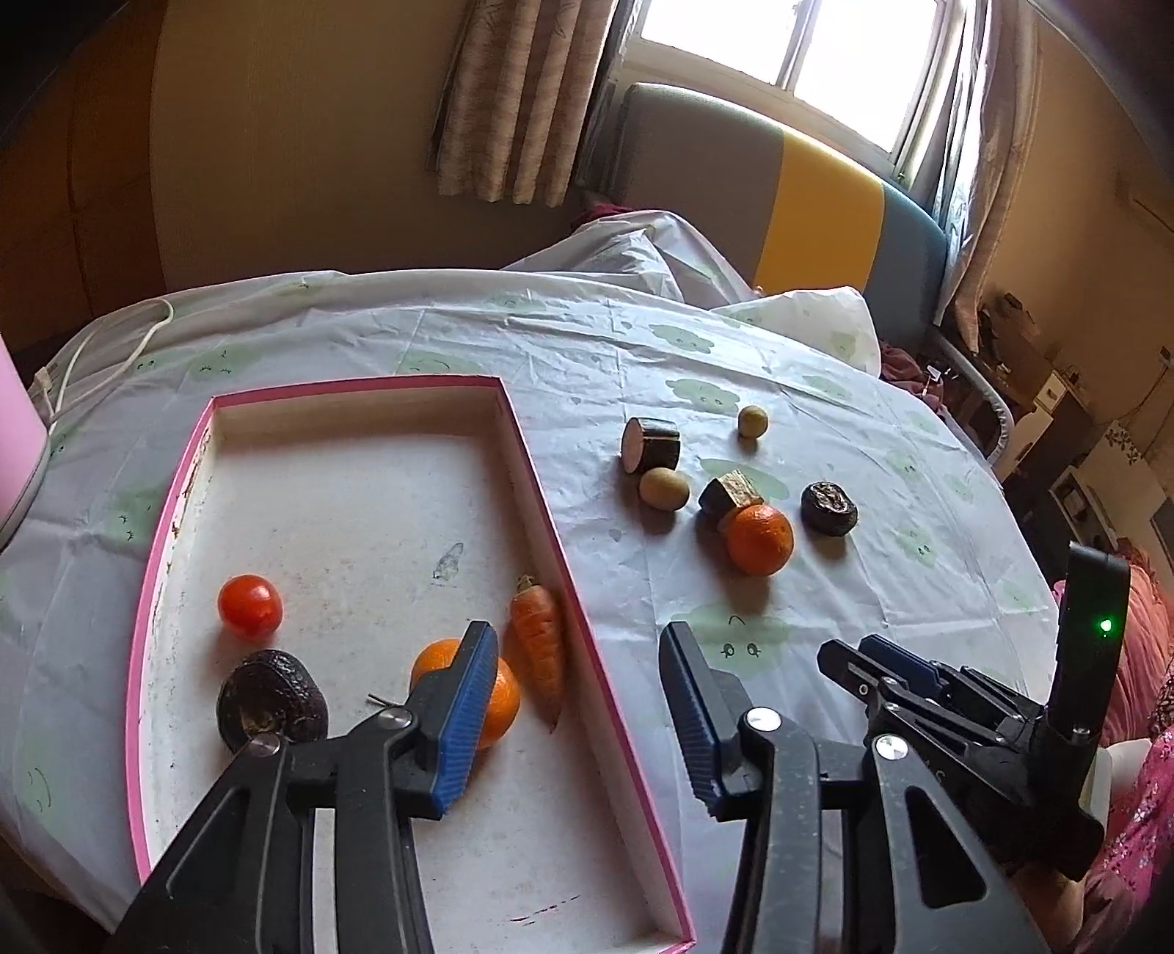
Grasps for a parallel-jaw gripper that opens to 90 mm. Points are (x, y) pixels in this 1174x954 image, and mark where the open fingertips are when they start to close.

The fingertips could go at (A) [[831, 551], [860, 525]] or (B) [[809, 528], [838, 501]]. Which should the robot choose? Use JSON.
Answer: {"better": "B", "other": "slips"}

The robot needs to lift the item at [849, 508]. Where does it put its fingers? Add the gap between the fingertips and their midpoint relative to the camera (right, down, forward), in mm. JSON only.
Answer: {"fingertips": [[784, 481], [860, 552]], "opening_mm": 76, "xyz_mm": [172, 3, 283]}

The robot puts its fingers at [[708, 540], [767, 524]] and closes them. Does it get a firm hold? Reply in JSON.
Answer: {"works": true}

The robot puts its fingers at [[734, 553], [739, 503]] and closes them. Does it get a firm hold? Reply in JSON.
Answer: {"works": false, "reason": "too_narrow"}

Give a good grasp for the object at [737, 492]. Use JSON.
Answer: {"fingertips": [[693, 482], [787, 586]]}

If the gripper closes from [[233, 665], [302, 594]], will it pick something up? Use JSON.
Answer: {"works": true}

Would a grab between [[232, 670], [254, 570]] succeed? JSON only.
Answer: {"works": true}

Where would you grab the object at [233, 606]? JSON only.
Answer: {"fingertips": [[220, 655], [299, 584]]}

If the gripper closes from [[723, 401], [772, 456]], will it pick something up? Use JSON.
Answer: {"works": true}

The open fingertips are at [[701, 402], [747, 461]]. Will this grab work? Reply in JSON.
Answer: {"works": false, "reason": "misses"}

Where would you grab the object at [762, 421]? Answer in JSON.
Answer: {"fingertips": [[725, 412], [773, 442]]}

